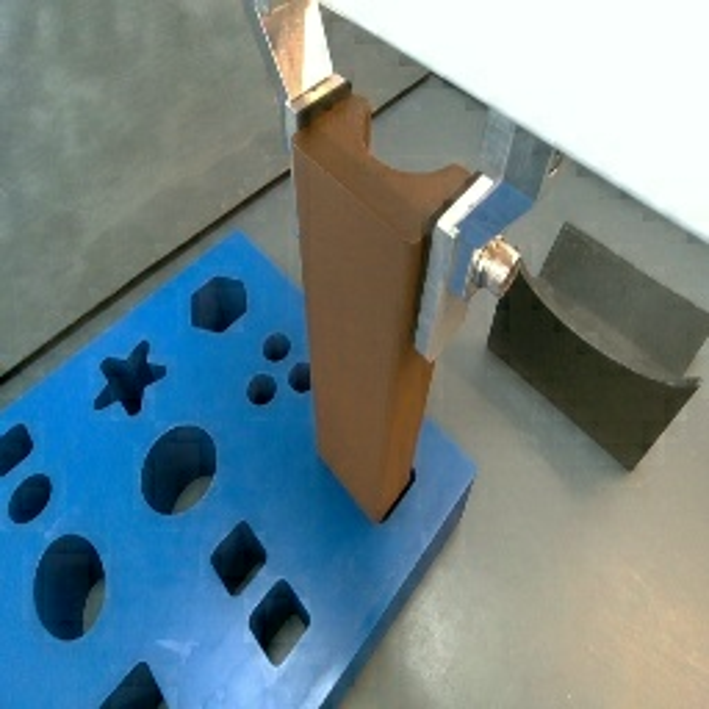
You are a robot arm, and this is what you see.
**Question:** The spot at pixel (461,281) vs the spot at pixel (452,101), which is nearer the lens?
A: the spot at pixel (461,281) B: the spot at pixel (452,101)
**Answer:** A

**Question:** The spot at pixel (585,400) vs the spot at pixel (364,283), which is nearer the lens?
A: the spot at pixel (364,283) B: the spot at pixel (585,400)
**Answer:** A

**Question:** The spot at pixel (618,483) vs the spot at pixel (588,303), which is nearer the lens?
A: the spot at pixel (618,483) B: the spot at pixel (588,303)
**Answer:** A

**Question:** How far away from the viewer does the spot at pixel (571,555) sit?
A: 94.5 cm B: 178.1 cm C: 26.6 cm D: 50.2 cm
**Answer:** C

